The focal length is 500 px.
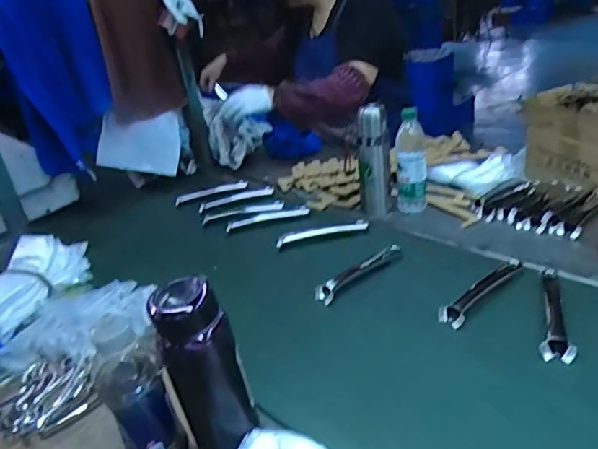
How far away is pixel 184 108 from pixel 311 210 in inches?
20.00

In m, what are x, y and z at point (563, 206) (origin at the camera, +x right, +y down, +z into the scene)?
(0.536, -0.036, 1.009)

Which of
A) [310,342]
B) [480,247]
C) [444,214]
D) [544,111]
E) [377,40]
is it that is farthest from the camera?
[377,40]

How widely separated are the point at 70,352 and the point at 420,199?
0.76m

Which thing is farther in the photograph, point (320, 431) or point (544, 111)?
point (544, 111)

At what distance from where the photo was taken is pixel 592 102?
1132 mm

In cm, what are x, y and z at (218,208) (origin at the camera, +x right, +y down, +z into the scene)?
(-19.7, -3.8, 121.9)

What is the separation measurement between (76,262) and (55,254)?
41mm

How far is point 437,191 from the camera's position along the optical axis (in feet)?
3.75

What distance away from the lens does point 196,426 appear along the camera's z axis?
0.61 meters

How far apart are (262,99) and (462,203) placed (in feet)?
2.08

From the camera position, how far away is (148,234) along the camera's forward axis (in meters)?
1.47

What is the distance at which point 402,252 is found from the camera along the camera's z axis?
0.94 m

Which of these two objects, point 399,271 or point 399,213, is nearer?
point 399,271

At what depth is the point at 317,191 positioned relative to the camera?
4.199 feet

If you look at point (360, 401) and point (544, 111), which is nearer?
point (360, 401)

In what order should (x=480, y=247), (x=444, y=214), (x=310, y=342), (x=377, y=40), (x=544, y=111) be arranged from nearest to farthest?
(x=310, y=342)
(x=480, y=247)
(x=444, y=214)
(x=544, y=111)
(x=377, y=40)

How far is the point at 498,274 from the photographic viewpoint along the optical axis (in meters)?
0.83

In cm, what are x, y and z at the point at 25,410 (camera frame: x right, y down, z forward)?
(-38.4, 26.1, 69.8)

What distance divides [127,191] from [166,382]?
100.1cm

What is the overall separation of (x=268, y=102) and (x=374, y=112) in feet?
1.51

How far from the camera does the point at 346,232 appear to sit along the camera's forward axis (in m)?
1.05

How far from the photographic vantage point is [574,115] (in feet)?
3.85
